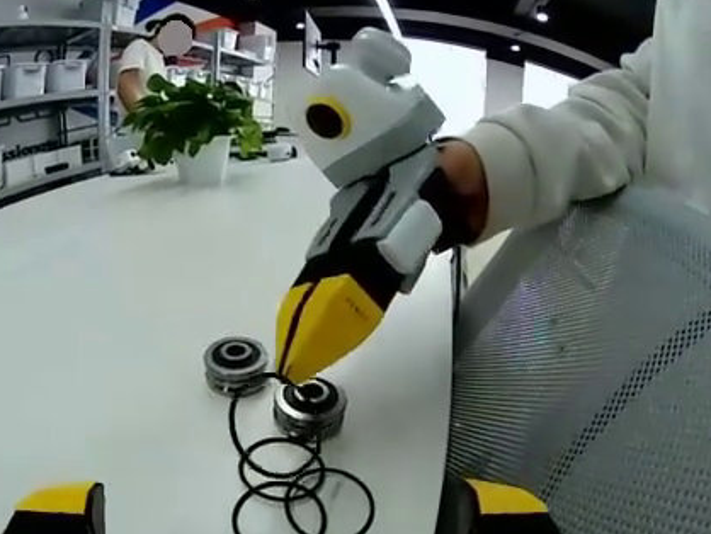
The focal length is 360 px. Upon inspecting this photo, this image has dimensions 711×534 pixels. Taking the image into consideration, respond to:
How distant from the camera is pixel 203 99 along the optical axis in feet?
2.425

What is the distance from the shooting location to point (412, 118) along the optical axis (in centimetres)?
17.7

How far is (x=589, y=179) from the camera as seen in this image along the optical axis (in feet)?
0.829

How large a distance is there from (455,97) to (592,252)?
553.7 centimetres

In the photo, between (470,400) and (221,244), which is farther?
(221,244)

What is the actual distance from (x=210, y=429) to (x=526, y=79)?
6.016 meters

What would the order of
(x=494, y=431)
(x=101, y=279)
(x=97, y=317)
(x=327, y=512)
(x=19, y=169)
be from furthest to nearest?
(x=19, y=169) > (x=101, y=279) > (x=97, y=317) > (x=494, y=431) > (x=327, y=512)

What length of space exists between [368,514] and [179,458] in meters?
0.103

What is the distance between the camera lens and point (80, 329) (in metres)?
0.238

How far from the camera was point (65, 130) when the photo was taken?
1.967 m

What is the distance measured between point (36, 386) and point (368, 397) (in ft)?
0.780

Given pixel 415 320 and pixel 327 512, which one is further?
pixel 415 320

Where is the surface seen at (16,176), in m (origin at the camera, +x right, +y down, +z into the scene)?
(-2.120, -0.728, 1.500)

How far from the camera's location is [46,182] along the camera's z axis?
1.649 metres

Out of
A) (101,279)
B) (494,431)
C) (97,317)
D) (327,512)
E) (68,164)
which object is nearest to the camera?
(327,512)

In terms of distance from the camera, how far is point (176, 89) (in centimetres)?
74.7

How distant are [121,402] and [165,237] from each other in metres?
0.332

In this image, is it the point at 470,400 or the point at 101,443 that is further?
the point at 470,400

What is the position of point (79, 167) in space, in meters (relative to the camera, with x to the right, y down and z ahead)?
(-1.804, -0.771, 1.846)

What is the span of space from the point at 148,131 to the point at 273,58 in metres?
4.128

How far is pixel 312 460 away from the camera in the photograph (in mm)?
169

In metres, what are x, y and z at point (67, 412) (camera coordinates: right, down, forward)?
(-0.178, 0.086, 0.157)

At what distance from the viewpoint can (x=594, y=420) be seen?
0.512 ft
